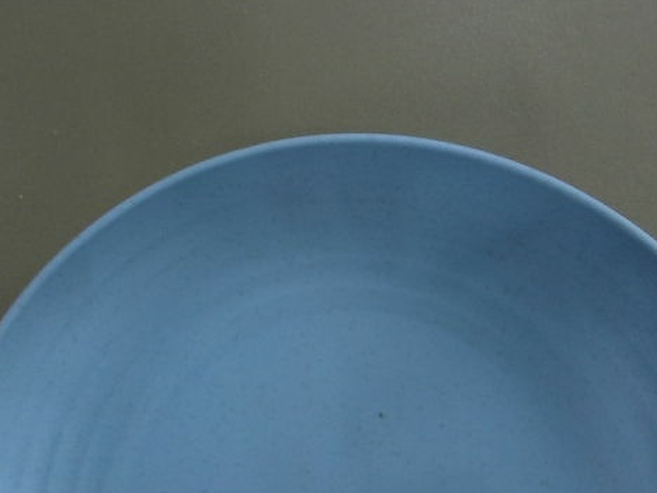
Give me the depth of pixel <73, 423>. That's 188mm.
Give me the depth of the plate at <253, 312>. That's 200mm.
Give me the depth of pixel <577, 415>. That's 189mm.
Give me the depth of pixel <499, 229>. That's 188mm.
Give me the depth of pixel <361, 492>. That's 191mm.
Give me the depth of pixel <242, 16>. That's 216mm.
